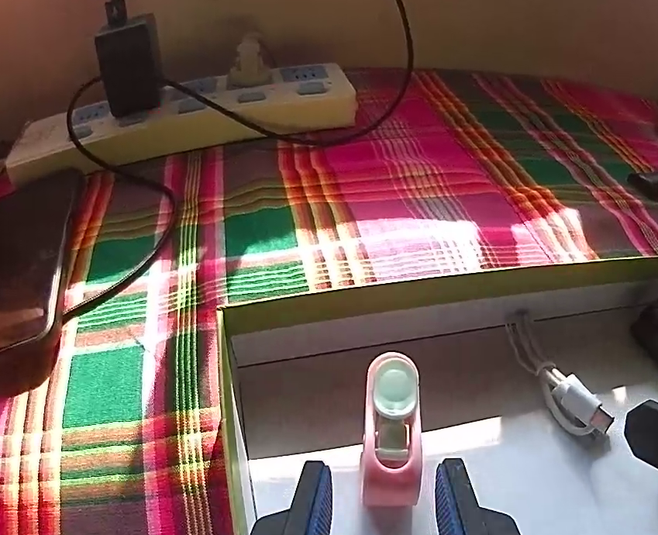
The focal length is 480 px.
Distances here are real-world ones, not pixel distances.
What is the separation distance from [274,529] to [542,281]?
14.5 centimetres

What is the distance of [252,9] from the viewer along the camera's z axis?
1.235ft

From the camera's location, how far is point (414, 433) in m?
0.14

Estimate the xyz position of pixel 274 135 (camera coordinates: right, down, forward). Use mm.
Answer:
(-37, -88, 307)

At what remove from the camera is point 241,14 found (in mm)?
377

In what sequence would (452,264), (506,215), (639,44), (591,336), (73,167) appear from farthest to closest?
(639,44), (73,167), (506,215), (452,264), (591,336)

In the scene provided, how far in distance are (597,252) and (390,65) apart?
0.934 feet

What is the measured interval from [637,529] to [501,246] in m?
0.15

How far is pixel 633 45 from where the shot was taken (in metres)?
0.42

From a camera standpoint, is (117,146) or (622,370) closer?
(622,370)

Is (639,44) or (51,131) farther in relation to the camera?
(639,44)

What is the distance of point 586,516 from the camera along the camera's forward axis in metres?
0.13

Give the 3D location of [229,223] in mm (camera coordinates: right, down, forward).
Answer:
(-54, -24, 252)

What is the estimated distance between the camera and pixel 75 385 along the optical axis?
17.9 cm

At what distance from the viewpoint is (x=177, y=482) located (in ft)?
0.49

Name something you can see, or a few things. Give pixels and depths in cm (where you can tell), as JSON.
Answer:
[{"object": "bundled white USB cable", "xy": [572, 404]}, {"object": "black charger", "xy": [128, 63], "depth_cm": 28.8}, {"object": "dark phone", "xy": [10, 284], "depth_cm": 21.0}, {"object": "pale green disc", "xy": [396, 389], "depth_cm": 14.9}, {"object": "power strip", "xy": [196, 113], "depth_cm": 30.5}]

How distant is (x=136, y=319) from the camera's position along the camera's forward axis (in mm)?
205

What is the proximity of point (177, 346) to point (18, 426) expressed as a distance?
0.264 feet
